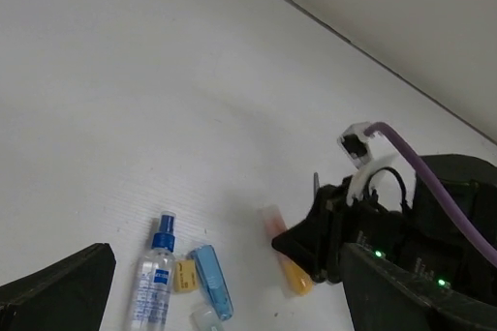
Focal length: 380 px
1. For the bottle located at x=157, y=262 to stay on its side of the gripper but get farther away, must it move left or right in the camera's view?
Left.
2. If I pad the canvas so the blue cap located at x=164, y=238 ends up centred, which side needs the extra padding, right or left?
Left.
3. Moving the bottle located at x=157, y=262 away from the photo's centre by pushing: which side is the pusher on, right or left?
Right.
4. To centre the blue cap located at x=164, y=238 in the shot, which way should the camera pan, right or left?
Left.
